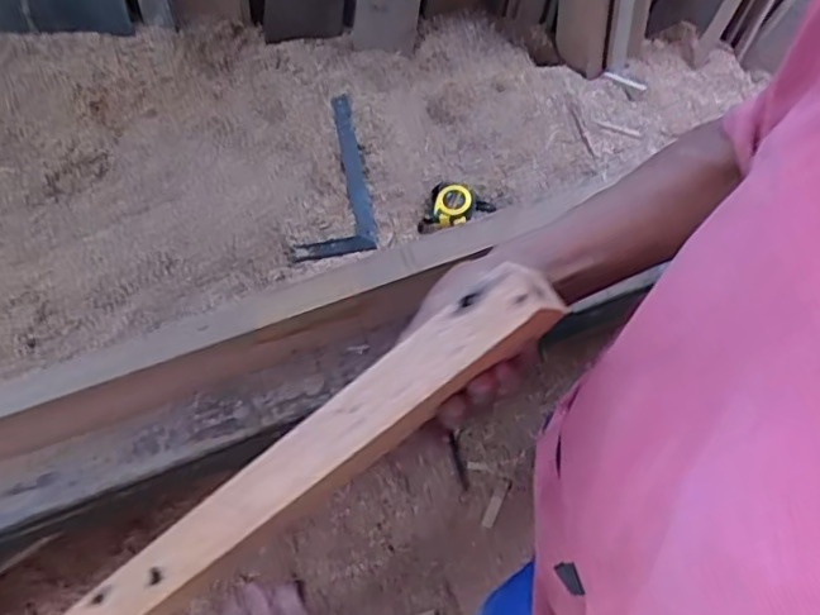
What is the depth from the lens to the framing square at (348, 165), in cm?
117.5
